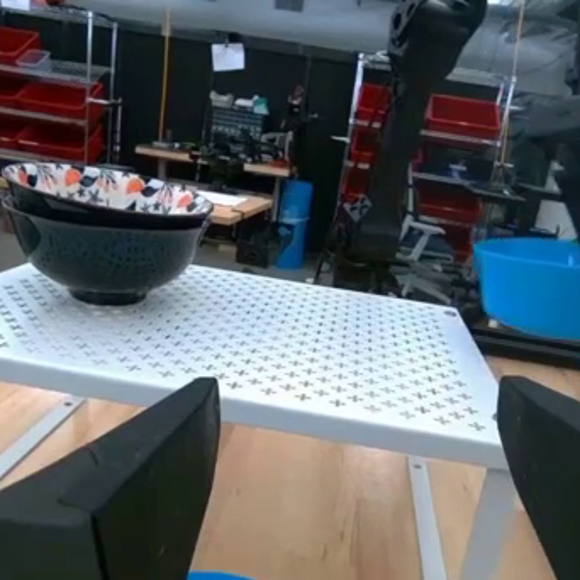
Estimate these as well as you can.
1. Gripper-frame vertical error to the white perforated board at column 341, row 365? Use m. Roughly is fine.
Down 0.07 metres.
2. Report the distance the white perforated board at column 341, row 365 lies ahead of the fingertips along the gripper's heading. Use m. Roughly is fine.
Around 0.17 metres.
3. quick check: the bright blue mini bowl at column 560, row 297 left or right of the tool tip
Right.
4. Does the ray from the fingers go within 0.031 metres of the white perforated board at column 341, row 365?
No.
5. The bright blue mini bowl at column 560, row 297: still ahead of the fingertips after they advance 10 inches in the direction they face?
No.
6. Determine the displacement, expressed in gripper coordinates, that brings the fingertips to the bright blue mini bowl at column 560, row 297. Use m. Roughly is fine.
Right 0.13 metres, down 0.05 metres, forward 0.21 metres.
